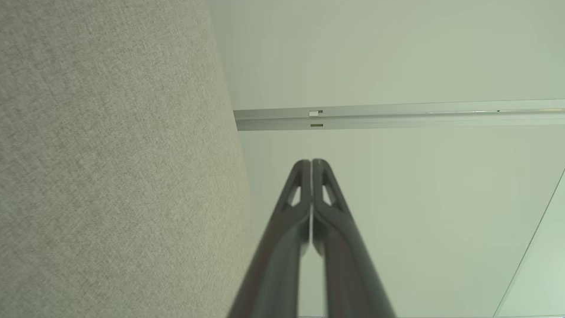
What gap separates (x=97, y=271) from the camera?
0.18 meters

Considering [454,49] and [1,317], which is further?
[454,49]

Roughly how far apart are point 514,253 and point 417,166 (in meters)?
0.46

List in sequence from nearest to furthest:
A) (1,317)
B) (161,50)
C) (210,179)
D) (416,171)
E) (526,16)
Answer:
(1,317)
(161,50)
(210,179)
(526,16)
(416,171)

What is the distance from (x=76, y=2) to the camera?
0.17 m

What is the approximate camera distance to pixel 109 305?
7.52 inches

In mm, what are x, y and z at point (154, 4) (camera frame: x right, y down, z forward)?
(-104, -125, 237)

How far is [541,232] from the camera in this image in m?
0.78

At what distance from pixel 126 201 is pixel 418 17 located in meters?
0.59

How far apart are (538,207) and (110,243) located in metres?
0.98

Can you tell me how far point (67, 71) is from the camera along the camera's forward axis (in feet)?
0.53

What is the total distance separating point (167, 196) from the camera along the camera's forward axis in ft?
0.84

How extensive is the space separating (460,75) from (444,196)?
0.33 meters

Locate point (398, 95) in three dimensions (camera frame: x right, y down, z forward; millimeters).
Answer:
(262, -142, 637)

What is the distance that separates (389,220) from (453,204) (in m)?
0.18

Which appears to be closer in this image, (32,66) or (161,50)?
(32,66)

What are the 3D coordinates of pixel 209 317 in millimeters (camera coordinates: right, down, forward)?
(-81, 176, 330)

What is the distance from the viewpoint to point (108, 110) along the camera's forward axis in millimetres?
190

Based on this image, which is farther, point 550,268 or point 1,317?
point 550,268

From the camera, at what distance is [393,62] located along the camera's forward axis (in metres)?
0.60

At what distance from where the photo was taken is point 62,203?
160mm

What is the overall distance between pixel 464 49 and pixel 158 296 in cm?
66.1

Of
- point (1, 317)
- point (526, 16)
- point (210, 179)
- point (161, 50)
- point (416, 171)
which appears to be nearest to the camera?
point (1, 317)
